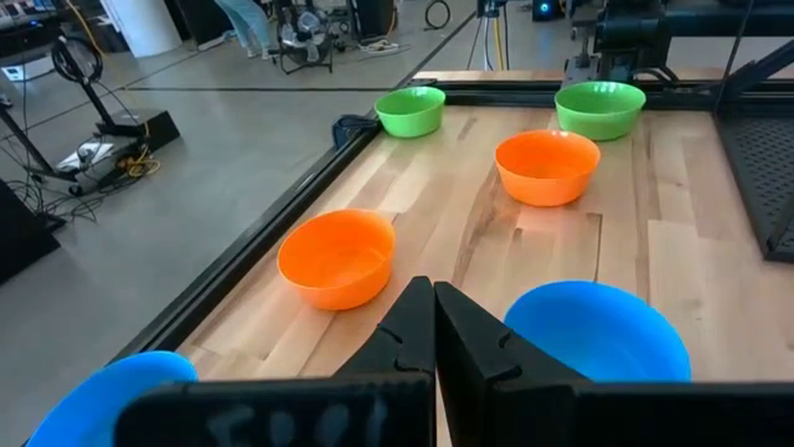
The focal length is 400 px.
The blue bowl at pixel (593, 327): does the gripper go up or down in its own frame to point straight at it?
down
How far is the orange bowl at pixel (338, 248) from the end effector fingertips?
0.356 m
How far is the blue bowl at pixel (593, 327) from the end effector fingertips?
0.263 m
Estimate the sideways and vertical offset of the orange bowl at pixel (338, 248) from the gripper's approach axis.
left by 0.082 m, down by 0.123 m
